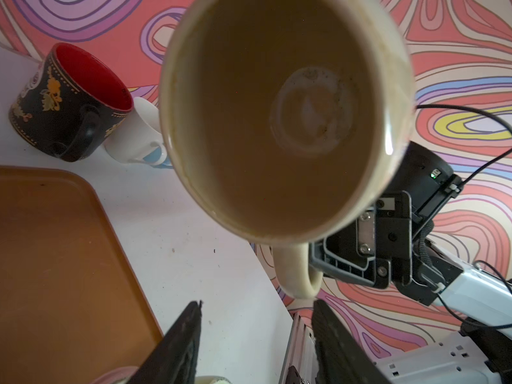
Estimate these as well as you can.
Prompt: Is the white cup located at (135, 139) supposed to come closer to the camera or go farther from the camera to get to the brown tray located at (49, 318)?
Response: Closer.

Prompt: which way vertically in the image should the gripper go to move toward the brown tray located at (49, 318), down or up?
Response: Down.

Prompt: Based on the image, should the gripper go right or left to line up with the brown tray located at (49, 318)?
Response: Left.

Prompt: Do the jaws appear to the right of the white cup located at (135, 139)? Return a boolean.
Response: True

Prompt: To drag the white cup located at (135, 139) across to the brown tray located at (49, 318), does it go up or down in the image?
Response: Down.

